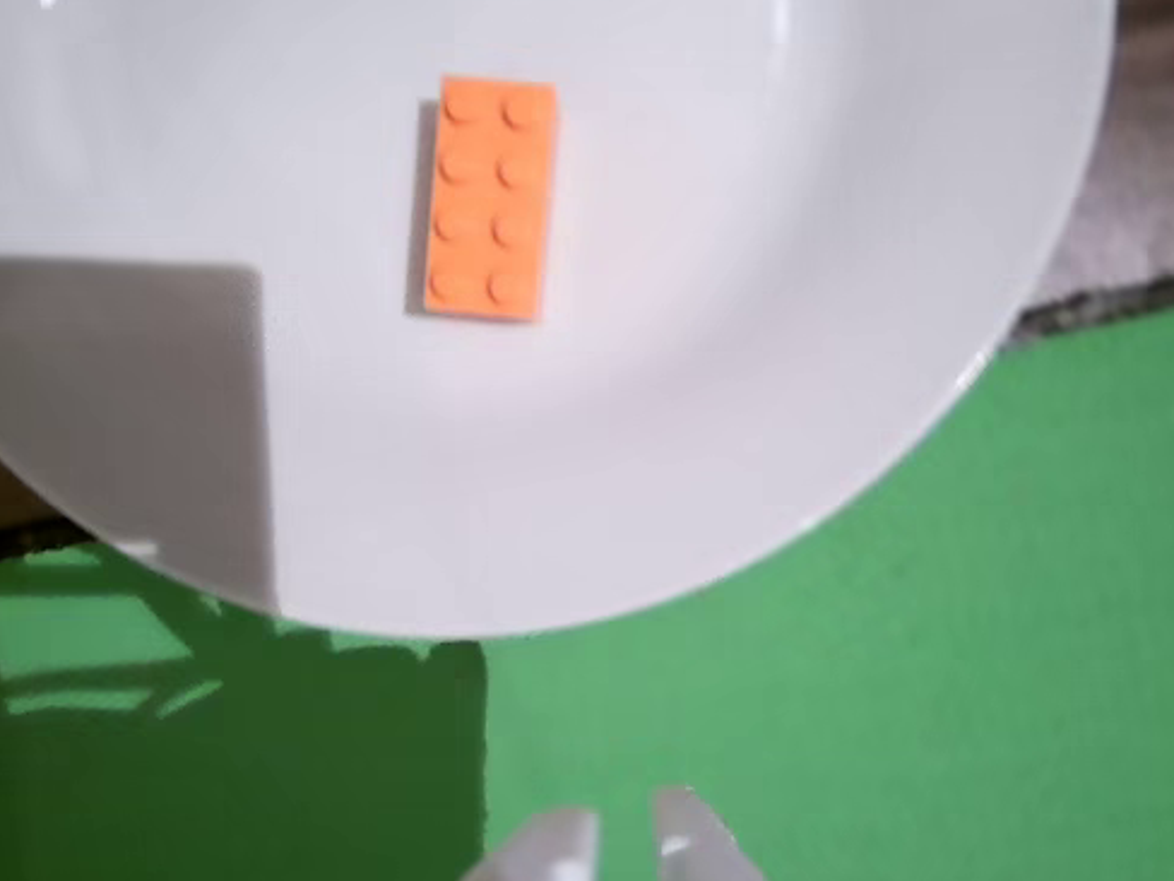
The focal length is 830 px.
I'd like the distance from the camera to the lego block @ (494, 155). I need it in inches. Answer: About 5.2 inches.
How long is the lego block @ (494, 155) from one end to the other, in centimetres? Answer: around 3.7 centimetres
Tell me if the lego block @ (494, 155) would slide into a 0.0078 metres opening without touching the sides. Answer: no
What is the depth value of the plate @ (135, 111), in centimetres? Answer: Roughly 14.4 centimetres.
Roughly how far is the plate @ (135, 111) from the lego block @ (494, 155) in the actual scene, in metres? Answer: Looks like 0.065 metres.
